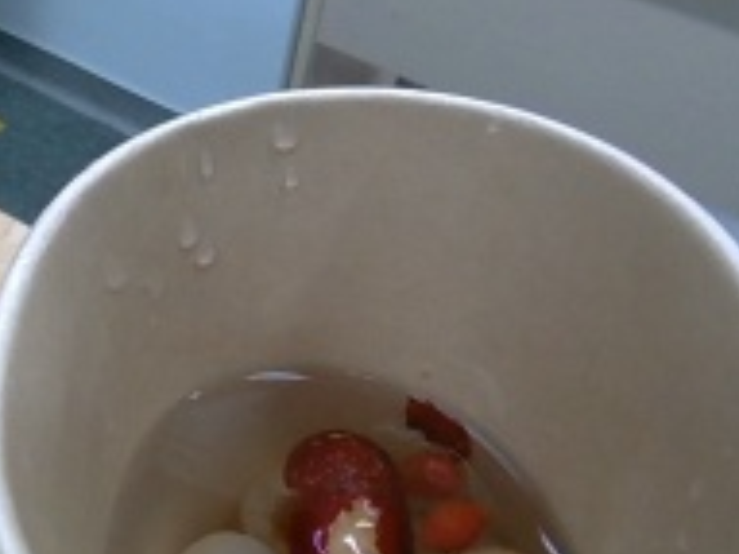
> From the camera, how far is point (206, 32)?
156.3 centimeters.
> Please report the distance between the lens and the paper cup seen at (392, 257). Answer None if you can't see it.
12.2 centimeters.
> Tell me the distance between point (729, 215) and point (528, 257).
136.3 centimeters.
